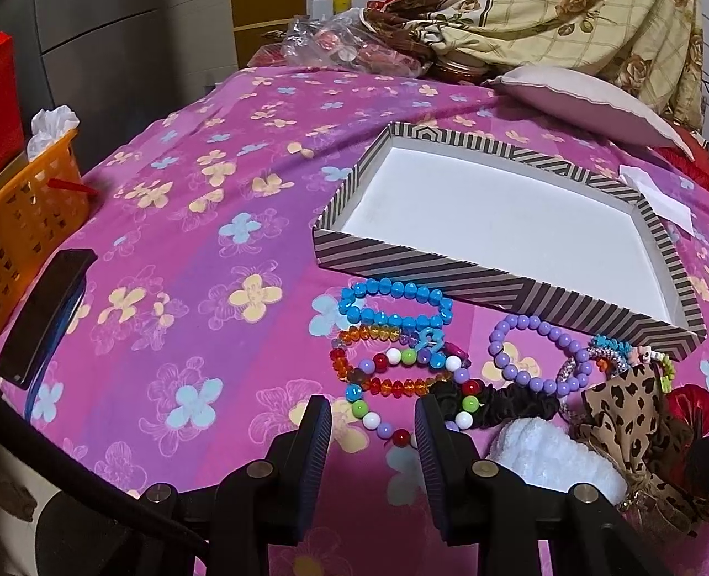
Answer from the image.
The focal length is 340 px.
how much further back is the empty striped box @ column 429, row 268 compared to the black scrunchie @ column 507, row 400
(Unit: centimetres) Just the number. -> 5
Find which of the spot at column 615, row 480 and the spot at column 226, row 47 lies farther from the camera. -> spot at column 226, row 47
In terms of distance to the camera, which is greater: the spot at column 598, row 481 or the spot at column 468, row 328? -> spot at column 468, row 328
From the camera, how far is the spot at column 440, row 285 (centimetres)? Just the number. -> 23
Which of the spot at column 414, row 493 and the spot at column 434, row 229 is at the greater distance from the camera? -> spot at column 434, row 229
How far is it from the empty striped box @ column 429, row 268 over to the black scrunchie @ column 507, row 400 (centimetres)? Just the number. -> 10
